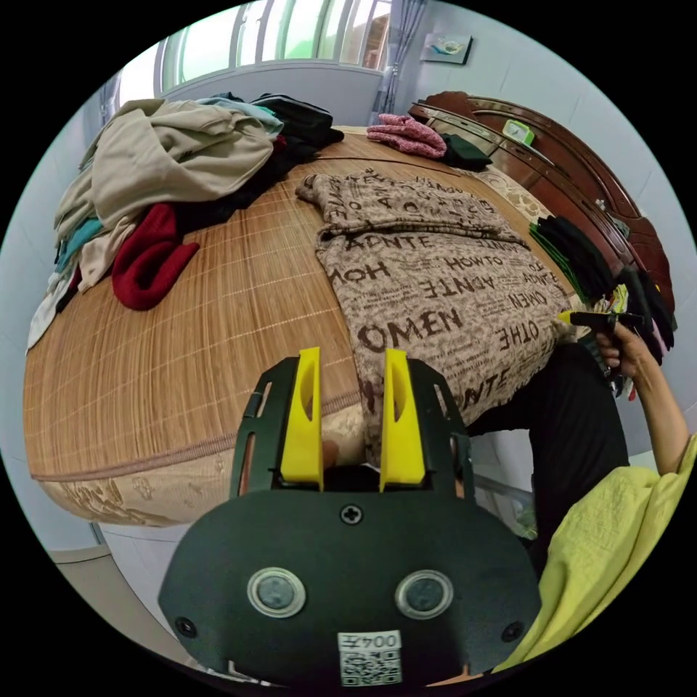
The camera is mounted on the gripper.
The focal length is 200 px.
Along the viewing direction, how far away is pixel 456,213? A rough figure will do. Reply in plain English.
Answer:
That's 579 mm.
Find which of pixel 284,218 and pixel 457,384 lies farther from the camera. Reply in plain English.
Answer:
Farther: pixel 284,218
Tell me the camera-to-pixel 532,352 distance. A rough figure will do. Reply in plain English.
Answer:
Around 410 mm.
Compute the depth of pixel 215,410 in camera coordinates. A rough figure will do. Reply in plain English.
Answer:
I'd estimate 265 mm.
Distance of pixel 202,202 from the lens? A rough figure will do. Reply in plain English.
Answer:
Looks like 391 mm.
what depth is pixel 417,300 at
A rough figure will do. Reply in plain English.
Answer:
380 mm.
